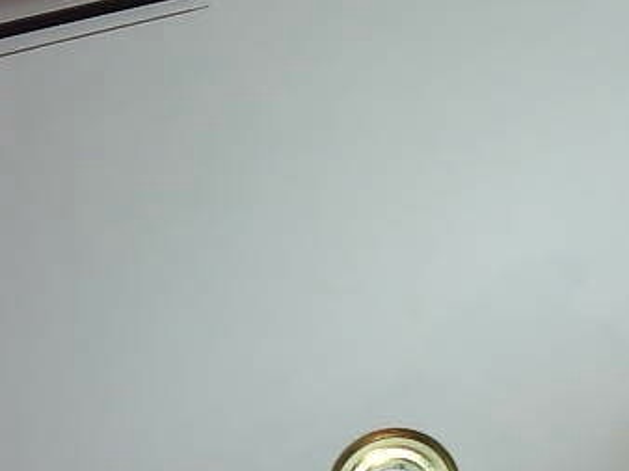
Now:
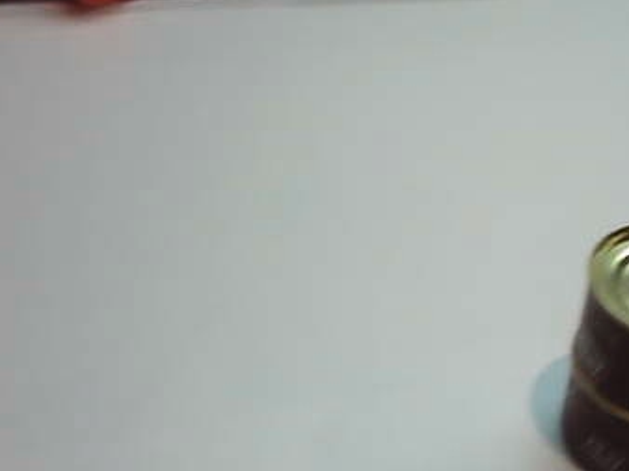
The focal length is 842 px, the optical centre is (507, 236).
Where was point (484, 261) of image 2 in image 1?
[231, 393]
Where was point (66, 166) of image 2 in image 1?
out of view
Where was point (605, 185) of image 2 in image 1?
[339, 266]
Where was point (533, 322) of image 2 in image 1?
[286, 456]
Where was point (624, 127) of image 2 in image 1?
[351, 183]
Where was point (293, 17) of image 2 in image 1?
out of view
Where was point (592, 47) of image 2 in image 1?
[310, 73]
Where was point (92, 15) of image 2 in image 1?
out of view
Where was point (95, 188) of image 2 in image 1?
out of view
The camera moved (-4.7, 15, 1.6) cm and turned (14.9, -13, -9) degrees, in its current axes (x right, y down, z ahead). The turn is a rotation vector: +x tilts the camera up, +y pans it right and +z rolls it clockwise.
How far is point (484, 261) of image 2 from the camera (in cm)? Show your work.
Same point in image 1: (231, 393)
Lens distortion: small
Without the rotation = (231, 393) rotated by (-14.9, 13, 9) degrees = (379, 588)
Parallax in y = 588 - 261 = 327 px
Pixels from centre = 588 - 236 = 352 px
Depth = (focal length * move down - pixels from centre * move ahead) / parallax = (842 * 15 - 352 * 1.6) / 327 = (12630 - 563.2) / 327 = 12066.8 / 327 = 36.9 cm
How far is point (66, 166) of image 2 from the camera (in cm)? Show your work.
Same point in image 1: out of view, so can't triangulate
Depth ~ 40.0 cm
